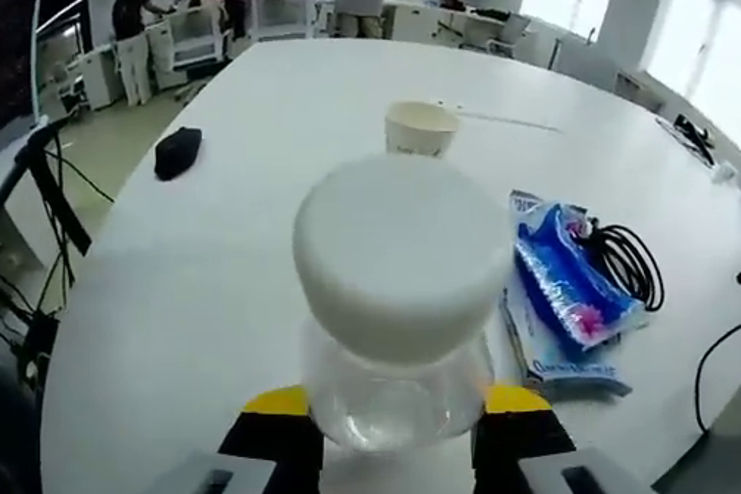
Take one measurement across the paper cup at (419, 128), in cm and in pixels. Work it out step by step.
True size: about 6.5 cm
Opposite edges: (385, 125), (456, 132)
Size in the image = sqrt((456 - 385)^2 + (132 - 125)^2) = 71 px
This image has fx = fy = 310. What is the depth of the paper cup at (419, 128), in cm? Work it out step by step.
Depth = focal length * true size / size in the image = 310 * 6.5 / 71 = 28.4 cm
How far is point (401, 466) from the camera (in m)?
0.16
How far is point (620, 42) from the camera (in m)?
1.90
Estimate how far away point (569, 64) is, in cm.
141.7
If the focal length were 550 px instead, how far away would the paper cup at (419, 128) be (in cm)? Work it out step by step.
Depth = focal length * true size / size in the image = 550 * 6.5 / 71 = 50.4 cm
